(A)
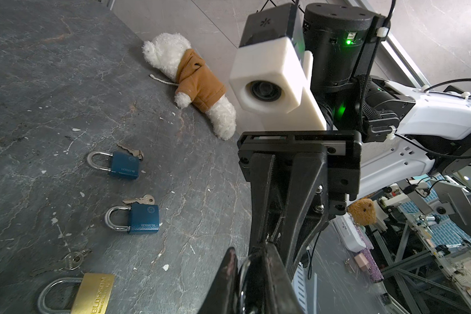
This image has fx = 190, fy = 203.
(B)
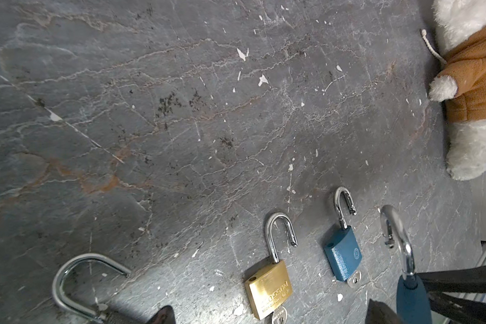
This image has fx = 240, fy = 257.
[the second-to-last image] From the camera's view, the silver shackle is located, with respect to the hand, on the left.
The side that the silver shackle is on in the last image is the right.
